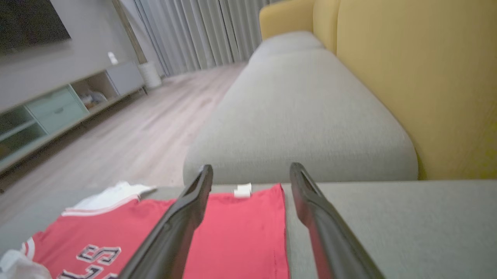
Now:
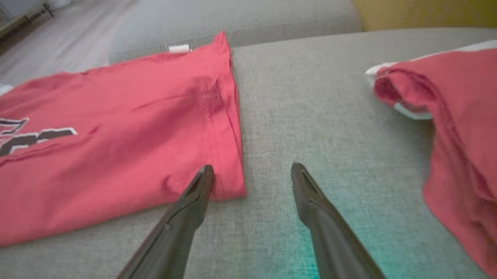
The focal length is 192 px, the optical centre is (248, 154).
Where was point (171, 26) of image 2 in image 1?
[236, 147]
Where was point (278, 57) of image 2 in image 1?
hidden
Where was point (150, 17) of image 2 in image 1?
[221, 136]
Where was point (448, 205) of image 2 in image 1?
out of view
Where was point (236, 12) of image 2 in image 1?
[291, 140]
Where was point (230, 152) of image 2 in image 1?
out of view
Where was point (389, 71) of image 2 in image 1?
out of view
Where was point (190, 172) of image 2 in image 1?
out of view
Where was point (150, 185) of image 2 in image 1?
out of view
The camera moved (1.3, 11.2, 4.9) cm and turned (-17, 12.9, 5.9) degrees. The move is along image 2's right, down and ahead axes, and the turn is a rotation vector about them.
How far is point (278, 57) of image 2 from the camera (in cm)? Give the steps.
Same point in image 1: hidden, so can't triangulate
Depth: about 20.6 cm
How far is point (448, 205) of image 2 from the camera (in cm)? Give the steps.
Same point in image 1: out of view, so can't triangulate
Depth: about 9.2 cm
